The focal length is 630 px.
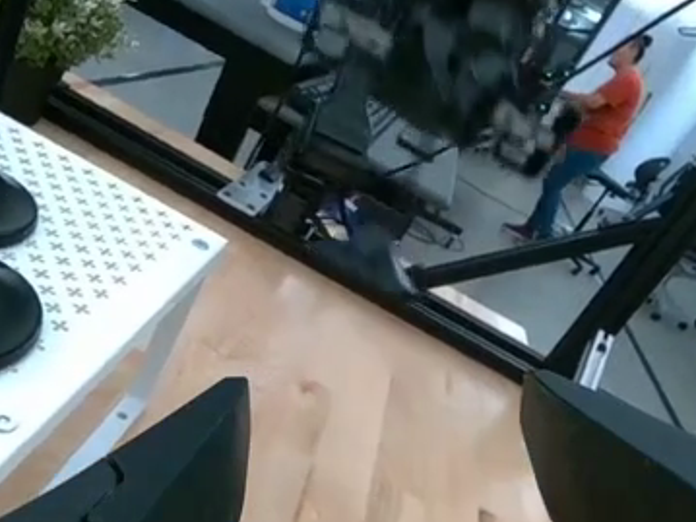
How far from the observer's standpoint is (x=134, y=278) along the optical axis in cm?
28.9

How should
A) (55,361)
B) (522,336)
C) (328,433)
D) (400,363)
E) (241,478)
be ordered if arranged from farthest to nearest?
1. (522,336)
2. (400,363)
3. (328,433)
4. (55,361)
5. (241,478)

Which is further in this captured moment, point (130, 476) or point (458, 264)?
point (458, 264)

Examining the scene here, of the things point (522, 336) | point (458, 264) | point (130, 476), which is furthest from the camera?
point (522, 336)

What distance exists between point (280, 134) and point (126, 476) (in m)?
1.04

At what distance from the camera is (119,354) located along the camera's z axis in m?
0.24

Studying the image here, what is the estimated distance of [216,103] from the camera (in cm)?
109.4

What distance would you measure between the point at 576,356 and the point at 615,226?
0.510 feet

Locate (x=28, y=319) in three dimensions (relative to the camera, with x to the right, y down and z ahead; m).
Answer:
(-0.114, 0.021, 0.217)

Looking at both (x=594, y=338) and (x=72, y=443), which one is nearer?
(x=72, y=443)

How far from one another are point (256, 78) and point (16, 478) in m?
0.85

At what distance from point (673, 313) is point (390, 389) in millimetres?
4403

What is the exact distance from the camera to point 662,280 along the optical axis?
2.237 feet

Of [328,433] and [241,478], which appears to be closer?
[241,478]

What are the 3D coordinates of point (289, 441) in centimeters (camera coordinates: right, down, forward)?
(-4.4, 13.6, 46.6)

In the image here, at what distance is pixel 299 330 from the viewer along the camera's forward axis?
610 millimetres

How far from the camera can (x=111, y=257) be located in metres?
0.29

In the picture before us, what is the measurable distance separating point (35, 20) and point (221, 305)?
31.9 cm

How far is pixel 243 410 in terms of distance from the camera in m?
0.10

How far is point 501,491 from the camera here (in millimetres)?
549

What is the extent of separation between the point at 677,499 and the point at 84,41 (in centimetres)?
67.8

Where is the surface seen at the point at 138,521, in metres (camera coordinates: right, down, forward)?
(-0.020, 0.025, 0.059)

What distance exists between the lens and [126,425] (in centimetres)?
39.3
